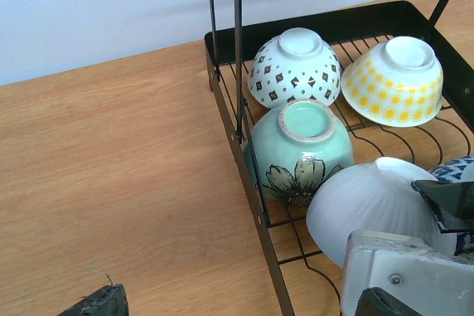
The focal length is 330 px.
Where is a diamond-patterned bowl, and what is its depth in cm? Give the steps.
Location: (295, 68)
Endpoints: (250, 69), (340, 65)
Apparent size = √((340 − 250)² + (69 − 65)²) = 90 px
Actual size ≈ 10.4 cm
Depth = focal length × actual size ÷ apparent size = 330 × 10.4 ÷ 90 = 38.1 cm
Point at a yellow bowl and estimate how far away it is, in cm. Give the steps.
Location: (393, 70)
Endpoints: (392, 38), (392, 126)
Apparent size = 126 − 38 = 88 px
Actual size ≈ 9.8 cm
Depth = focal length × actual size ÷ apparent size = 330 × 9.8 ÷ 88 = 36.8 cm
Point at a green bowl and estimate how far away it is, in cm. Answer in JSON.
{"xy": [300, 147], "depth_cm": 29.2}
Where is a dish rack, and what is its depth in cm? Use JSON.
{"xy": [267, 243], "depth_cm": 28.5}
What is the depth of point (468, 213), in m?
0.170
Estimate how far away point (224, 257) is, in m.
0.328
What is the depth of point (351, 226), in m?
0.236
